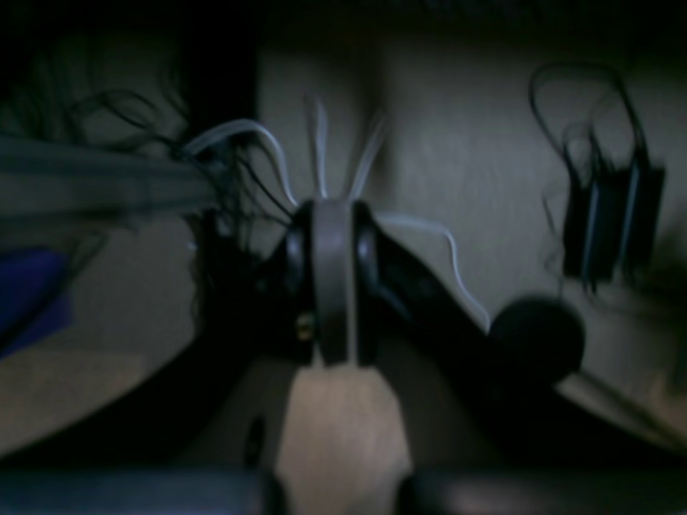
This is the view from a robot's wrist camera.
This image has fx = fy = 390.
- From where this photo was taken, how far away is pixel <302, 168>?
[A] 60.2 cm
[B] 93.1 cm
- A
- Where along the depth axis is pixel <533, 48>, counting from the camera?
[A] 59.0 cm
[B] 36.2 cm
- A
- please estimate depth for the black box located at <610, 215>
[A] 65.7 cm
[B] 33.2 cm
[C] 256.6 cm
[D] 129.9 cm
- A
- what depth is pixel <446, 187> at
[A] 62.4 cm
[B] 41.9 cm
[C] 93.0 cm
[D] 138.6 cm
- A
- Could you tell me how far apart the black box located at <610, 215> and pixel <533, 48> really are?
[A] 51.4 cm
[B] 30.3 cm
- B
